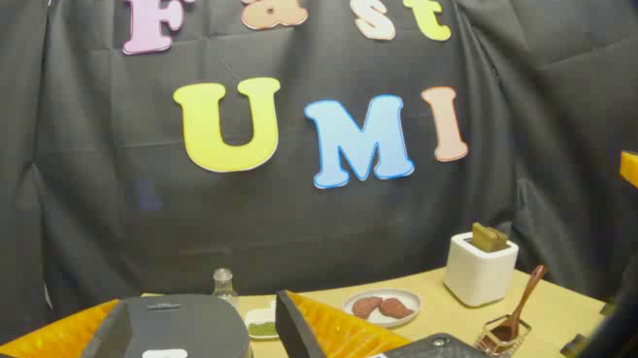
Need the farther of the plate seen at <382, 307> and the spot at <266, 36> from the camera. That's the spot at <266, 36>.
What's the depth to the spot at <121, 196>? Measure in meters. About 0.826 meters.
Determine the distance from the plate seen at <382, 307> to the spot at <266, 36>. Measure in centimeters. The distance is about 101.1 centimeters.
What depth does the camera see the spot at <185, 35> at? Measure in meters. It's roughly 0.893 meters from the lens.
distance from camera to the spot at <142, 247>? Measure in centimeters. Maybe 84.7 centimeters.
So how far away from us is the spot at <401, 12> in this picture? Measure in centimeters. That's 112.0 centimeters.
